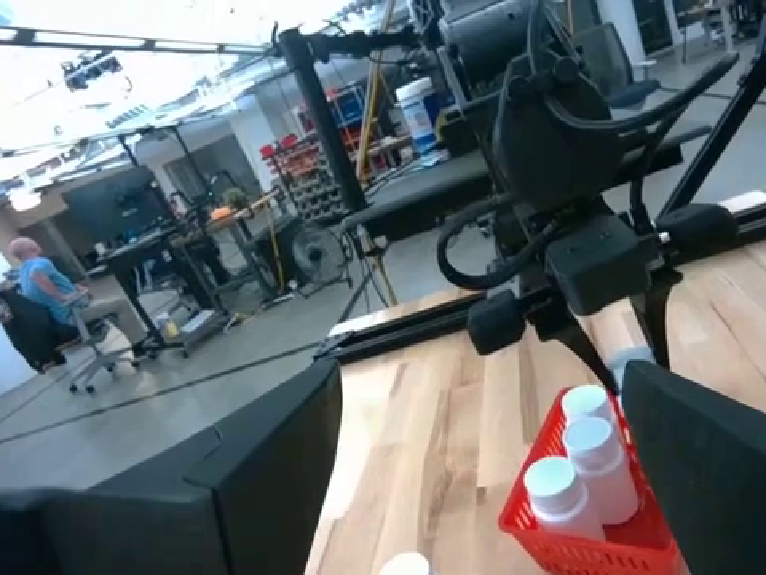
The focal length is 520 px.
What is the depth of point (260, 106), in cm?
464.5
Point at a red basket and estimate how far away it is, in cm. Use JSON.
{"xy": [635, 551], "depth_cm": 29.9}
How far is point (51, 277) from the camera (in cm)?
363.5
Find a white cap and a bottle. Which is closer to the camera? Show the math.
White cap: at (586, 398), depth: about 40.0 cm
Bottle: at (565, 513), depth: about 33.2 cm
Compare the depths: 33.2 < 40.0
Closer to the camera: bottle
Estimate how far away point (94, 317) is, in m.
3.764
